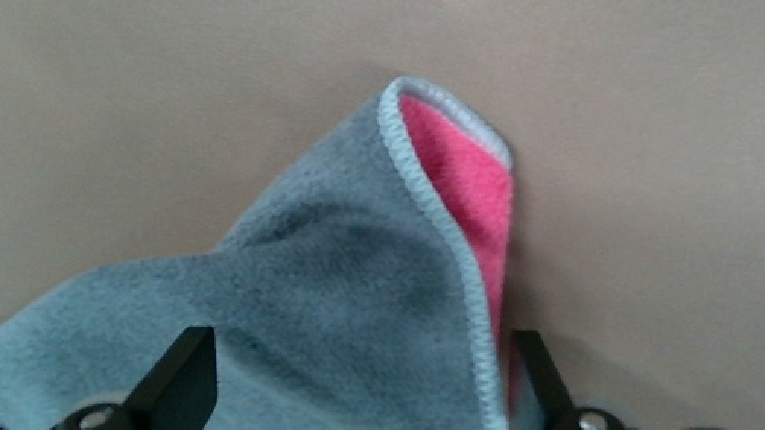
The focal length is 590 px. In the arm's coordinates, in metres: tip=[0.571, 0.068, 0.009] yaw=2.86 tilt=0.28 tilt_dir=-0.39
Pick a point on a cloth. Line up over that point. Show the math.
Cloth: pixel (344, 316)
Where the gripper would land: (367, 348)
Gap right in the picture ≈ -0.004 m
Gap up in the picture ≈ 0.012 m
Picture right, in the arm's axes = (cos(yaw), sin(yaw)) = (cos(2.86), sin(2.86)) = (-0.961, 0.278)
Picture up, in the arm's axes = (-sin(yaw), cos(yaw)) = (-0.278, -0.961)
Move = gap right * picture right + gap up * picture up = -0.004 * (-0.961, 0.278) + 0.012 * (-0.278, -0.961) = (0.001, -0.013) m
Target = tip + move = (0.571, 0.068) + (0.001, -0.013) = (0.572, 0.055) m
Length of the move = sqrt(0.001^2 + (-0.013)^2) = 0.013 m
Lined up before moving (within 0.02 m)? 0.013 < 0.02, so yes
